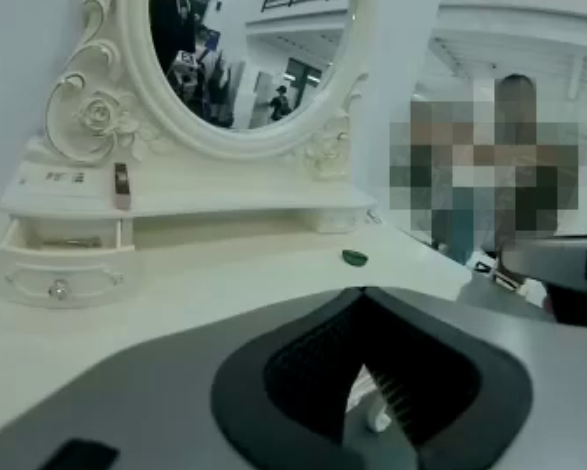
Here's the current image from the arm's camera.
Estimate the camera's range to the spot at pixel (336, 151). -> 669 millimetres.
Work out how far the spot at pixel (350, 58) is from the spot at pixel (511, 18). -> 2610 millimetres.
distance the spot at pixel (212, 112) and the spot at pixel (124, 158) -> 179 millimetres.
